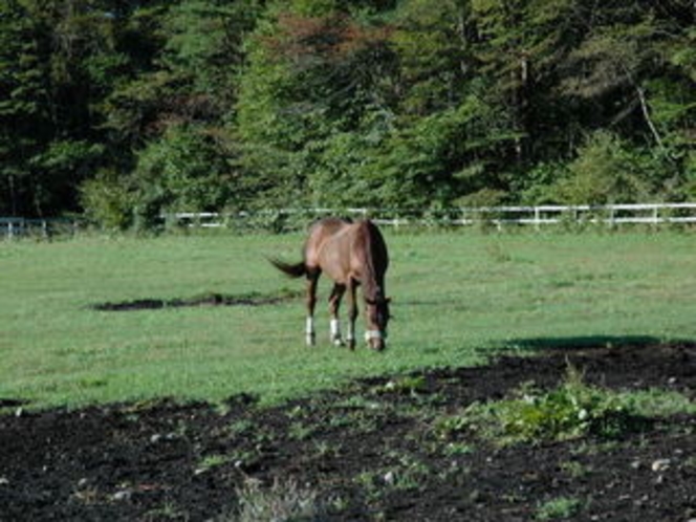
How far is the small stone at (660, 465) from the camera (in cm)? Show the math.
Edges: (650, 466), (670, 464)
True size ~ 13.6 cm
Size in the image = sqrt((670 - 650)**2 + (466 - 464)**2) = 20 px
Focal length ~ 2360 px
Depth = focal length * true size / size in the image = 2360 * 13.6 / 20 = 1604.8 cm
